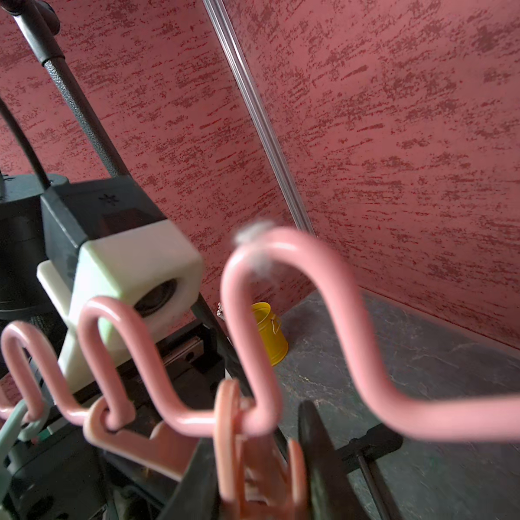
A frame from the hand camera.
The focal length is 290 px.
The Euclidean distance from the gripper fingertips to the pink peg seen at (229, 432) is 40 millimetres.
